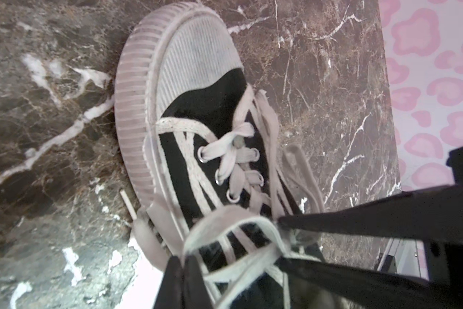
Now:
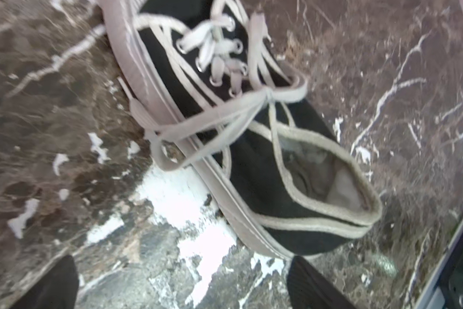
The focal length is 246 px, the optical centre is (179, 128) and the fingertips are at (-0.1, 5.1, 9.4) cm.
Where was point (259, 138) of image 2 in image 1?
[271, 282]
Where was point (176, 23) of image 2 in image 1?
[200, 127]
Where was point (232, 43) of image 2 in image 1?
[250, 151]
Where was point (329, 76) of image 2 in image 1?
[301, 157]
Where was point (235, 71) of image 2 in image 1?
[255, 186]
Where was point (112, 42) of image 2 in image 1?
[121, 140]
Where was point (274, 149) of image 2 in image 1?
[284, 297]
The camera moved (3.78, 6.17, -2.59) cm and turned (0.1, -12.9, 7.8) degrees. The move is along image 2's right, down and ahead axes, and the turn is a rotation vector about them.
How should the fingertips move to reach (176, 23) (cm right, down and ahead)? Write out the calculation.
In image 1: (200, 127)
Lens distortion: small
Corrected for the turn = (200, 127) rotated by (-0.1, 12.9, -7.8) degrees = (257, 121)
Parallax in y = 121 − 23 = 98 px
Pixels from centre = 121 − 128 = -7 px
Depth = (focal length × move down − pixels from centre × move ahead) / parallax = (246 × 6.17 − (-7) × (-2.59)) / 98 = (1517.82 − 18.13) / 98 = 1499.69 / 98 = 15.3 cm
Right of the camera ≈ -0.2 cm
Down from the camera ≈ -6.2 cm
Offset = (right, down, depth) − fingertips = (-0.2, -6.2, 15.3) − (-0.1, 5.1, 9.4) = (-0.1, -11.3, 5.9) cm
Between the fingers? no
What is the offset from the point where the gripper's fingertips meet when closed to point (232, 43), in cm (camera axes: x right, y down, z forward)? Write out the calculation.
In image 1: (250, 151)
Lens distortion: small
Corrected for the turn = (250, 151) rotated by (-0.1, 12.9, -7.8) degrees = (318, 139)
Parallax in y = 139 − 43 = 96 px
Pixels from centre = 139 − 128 = 11 px
Depth = (focal length × move down − pixels from centre × move ahead) / parallax = (246 × 6.17 − 11 × (-2.59)) / 96 = (1517.82 − (-28.49)) / 96 = 1546.31 / 96 = 16.1 cm
Right of the camera ≈ 3.5 cm
Down from the camera ≈ -5.3 cm
Offset = (right, down, depth) − fingertips = (3.5, -5.3, 16.1) − (-0.1, 5.1, 9.4) = (3.6, -10.4, 6.7) cm
Between the fingers? no
